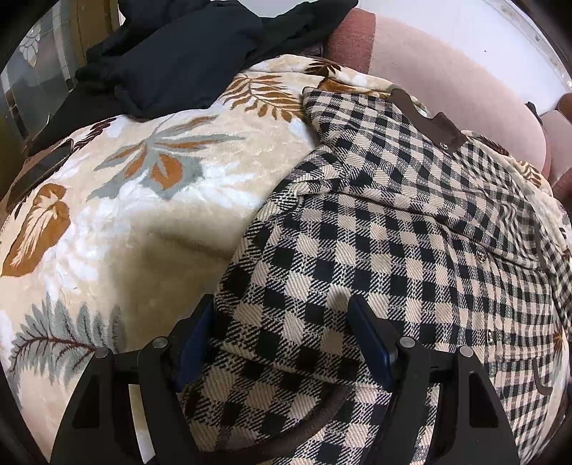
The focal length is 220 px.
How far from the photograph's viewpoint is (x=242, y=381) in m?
0.087

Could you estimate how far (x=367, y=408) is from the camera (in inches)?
3.55

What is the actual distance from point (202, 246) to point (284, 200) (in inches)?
2.32

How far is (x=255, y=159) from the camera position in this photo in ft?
0.597

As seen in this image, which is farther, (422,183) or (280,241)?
(422,183)

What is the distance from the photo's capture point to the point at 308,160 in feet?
0.541

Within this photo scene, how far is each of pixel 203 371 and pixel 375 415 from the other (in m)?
0.096

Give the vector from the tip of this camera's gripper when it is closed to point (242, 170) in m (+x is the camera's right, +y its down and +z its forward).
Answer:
(-0.034, -0.092, 0.042)

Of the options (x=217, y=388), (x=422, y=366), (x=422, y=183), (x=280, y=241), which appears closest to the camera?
(x=422, y=366)

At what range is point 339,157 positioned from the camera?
0.169 m

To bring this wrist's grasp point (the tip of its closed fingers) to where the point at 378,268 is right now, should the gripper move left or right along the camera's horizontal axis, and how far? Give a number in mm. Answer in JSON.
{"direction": "right", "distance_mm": 60}

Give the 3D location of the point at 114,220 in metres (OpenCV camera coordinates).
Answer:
(-0.128, -0.015, 0.129)

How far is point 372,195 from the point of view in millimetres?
165

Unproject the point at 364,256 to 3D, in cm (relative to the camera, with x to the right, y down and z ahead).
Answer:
(5.2, 1.0, 13.6)

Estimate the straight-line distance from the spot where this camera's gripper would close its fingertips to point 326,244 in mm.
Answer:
43

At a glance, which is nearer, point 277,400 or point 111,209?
point 277,400

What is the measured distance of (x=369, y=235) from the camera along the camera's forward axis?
148 mm

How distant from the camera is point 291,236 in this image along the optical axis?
0.462 feet

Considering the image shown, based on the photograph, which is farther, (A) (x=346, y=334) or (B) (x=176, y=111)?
(B) (x=176, y=111)

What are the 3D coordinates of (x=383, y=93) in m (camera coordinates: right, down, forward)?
(0.186, -0.275, 0.318)

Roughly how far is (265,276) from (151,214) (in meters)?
0.081

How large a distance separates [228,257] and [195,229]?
0.088 feet

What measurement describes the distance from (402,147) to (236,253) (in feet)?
0.601

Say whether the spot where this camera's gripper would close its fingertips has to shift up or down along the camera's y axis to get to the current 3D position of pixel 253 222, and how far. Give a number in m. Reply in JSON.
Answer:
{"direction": "up", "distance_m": 0.045}

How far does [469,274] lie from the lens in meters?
0.136

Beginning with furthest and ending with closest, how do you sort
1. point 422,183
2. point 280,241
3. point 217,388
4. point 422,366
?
point 422,183, point 280,241, point 217,388, point 422,366

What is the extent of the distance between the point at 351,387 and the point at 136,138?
0.303 m
